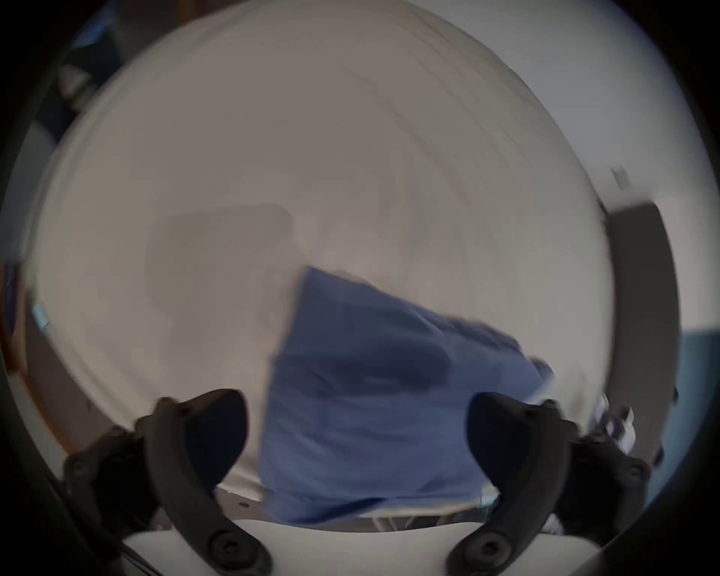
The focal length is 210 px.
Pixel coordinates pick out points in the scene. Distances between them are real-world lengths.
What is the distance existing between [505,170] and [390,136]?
20.9 centimetres

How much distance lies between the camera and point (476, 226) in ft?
0.71

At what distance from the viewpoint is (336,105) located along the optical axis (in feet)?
0.61

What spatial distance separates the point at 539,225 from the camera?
0.920 ft

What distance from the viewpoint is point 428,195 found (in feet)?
0.65

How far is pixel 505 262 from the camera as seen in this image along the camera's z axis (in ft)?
0.77

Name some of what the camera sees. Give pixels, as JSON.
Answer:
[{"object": "blue short-sleeved shirt", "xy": [373, 414]}]

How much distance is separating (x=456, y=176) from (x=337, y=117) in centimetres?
15.2

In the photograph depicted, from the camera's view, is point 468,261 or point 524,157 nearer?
point 468,261

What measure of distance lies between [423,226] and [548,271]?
29.1 centimetres

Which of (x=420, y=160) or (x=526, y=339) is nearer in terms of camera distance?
(x=420, y=160)

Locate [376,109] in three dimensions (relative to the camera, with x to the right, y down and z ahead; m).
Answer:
(0.019, -0.208, 0.190)

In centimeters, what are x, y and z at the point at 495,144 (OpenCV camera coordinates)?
(22.3, -23.8, 25.3)

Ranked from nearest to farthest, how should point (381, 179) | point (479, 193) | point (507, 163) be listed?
point (381, 179) → point (479, 193) → point (507, 163)

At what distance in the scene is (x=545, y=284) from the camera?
27.5 centimetres

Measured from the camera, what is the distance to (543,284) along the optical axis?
0.27m

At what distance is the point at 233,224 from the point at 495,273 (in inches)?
11.21

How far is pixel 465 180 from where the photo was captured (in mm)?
218
